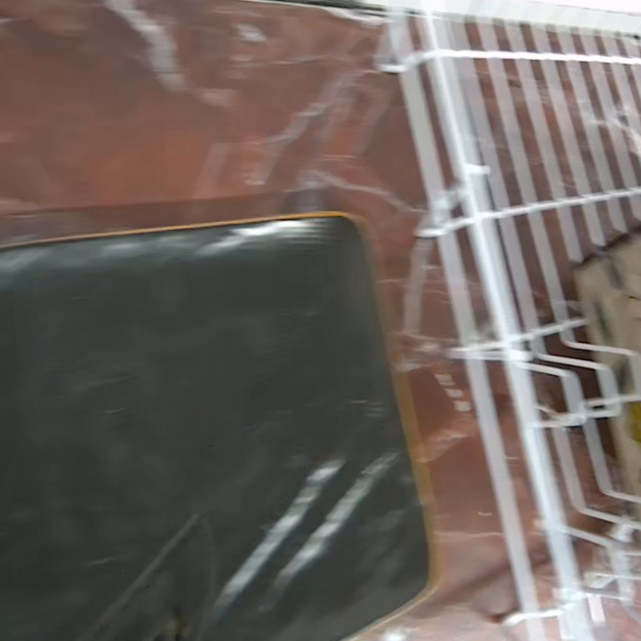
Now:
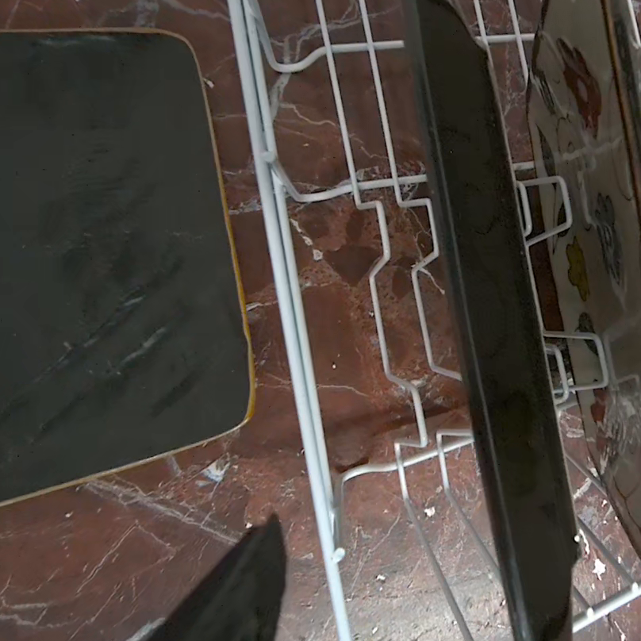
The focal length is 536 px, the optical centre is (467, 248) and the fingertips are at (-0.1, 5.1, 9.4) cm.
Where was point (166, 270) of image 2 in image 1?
[352, 440]
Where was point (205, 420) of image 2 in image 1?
[398, 589]
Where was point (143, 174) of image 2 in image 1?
[330, 349]
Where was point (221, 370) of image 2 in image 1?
[405, 537]
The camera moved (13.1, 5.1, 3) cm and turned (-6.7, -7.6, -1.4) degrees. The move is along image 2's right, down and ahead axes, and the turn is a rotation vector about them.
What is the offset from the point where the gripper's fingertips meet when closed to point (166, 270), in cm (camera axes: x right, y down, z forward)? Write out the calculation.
Match in image 1: (352, 440)
Lens distortion: small
Corrected for the turn = (352, 440) rotated by (6.7, 7.6, 1.4) degrees = (424, 367)
Disparity in x = 424 − 166 = 258 px
Pixels from centre = 424 − 467 = -43 px
Depth = (focal length × move right − pixels from centre × move ahead) / disparity = (536 × 13.1 − (-43) × 3) / 258 = (7021.6 − (-129)) / 258 = 7150.6 / 258 = 27.7 cm
Right of the camera = (x − centre x) × depth / focal length = (166 − 467) × 27.7 / 536 = -15.6 cm
Down from the camera = (y − centre y) × depth / focal length = (270 − 248) × 27.7 / 536 = 1.1 cm
From the fingertips = (right, down, depth) − fingertips = (-15.6, 1.1, 27.7) − (-0.1, 5.1, 9.4) = (-15.5, -4.0, 18.3) cm
Would the fingertips close on that exact spot? no
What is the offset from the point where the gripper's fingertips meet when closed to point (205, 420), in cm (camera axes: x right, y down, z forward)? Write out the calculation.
Match in image 1: (398, 589)
Lens distortion: small
Corrected for the turn = (398, 589) rotated by (6.7, 7.6, 1.4) degrees = (465, 503)
Disparity in x = 465 − 205 = 260 px
Pixels from centre = 465 − 467 = -2 px
Depth = (focal length × move right − pixels from centre × move ahead) / disparity = (536 × 13.1 − (-2) × 3) / 260 = (7021.6 − (-6)) / 260 = 7027.6 / 260 = 27.0 cm
Right of the camera ≈ -13.2 cm
Down from the camera ≈ 8.1 cm
From the fingertips = (right, down, depth) − fingertips = (-13.2, 8.1, 27.0) − (-0.1, 5.1, 9.4) = (-13.1, 3.0, 17.6) cm
Would the fingertips close on that exact spot? no
